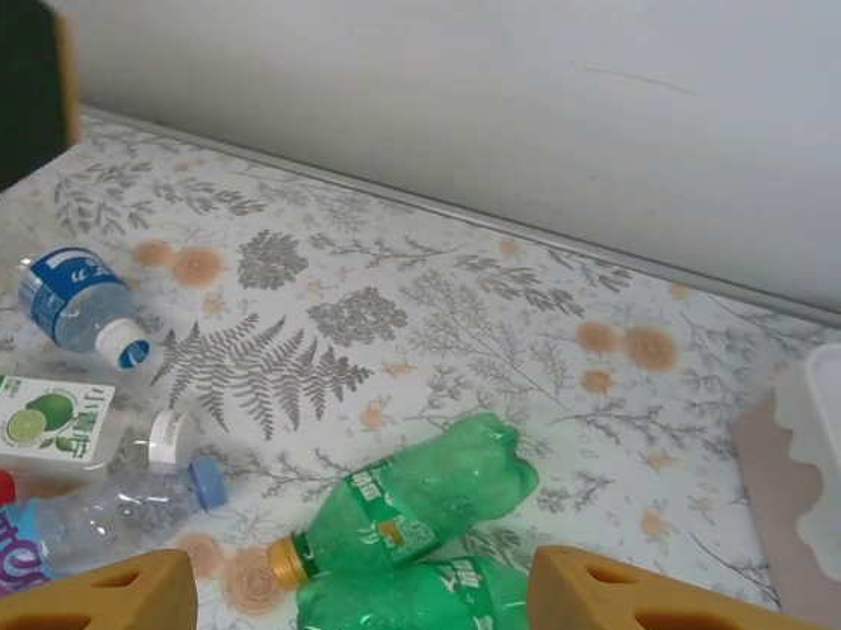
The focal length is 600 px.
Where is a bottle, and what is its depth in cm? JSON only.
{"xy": [415, 499], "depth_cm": 33.0}
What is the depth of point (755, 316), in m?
0.47
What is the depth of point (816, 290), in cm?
50.7
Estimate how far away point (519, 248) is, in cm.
49.7
